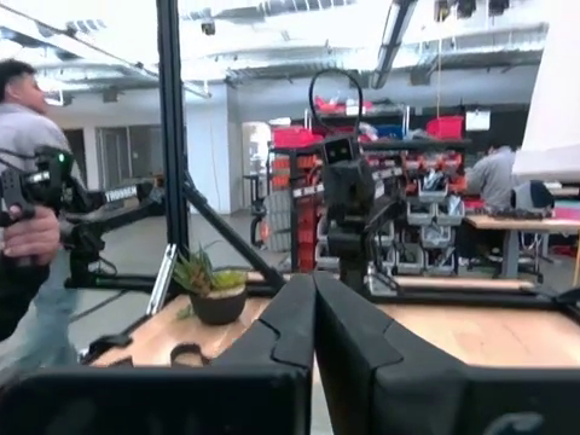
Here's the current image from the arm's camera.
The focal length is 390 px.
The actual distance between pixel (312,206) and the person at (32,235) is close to 2.17 metres.
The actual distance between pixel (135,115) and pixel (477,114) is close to 4.00 metres.
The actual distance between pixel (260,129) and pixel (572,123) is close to 4.97 metres.
